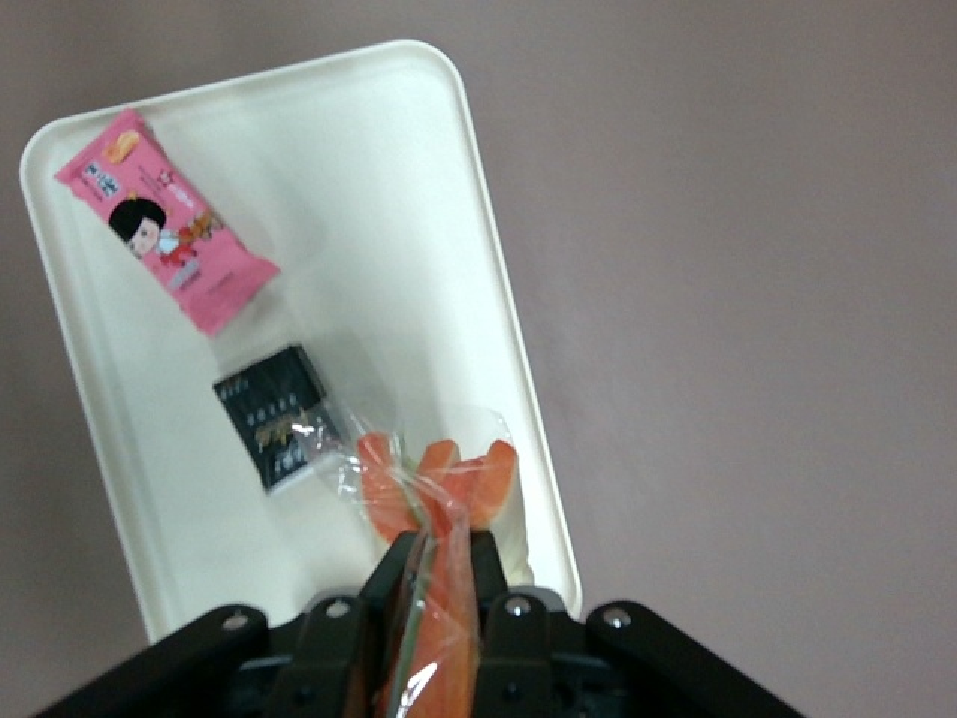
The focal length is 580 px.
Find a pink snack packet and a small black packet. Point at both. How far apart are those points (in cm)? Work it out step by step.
Pink snack packet: pixel (124, 175), depth ≈ 31.2 cm
Small black packet: pixel (271, 395), depth ≈ 32.9 cm
Difference across the image ≈ 14.2 cm
Depth difference = 32.9 - 31.2 = 1.7 cm
Total distance = √(difference across the image² + depth difference²) = √(14.2² + 1.7²) = 14.3 cm
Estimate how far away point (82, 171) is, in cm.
31.2
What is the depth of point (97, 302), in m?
0.349
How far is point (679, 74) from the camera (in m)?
0.357
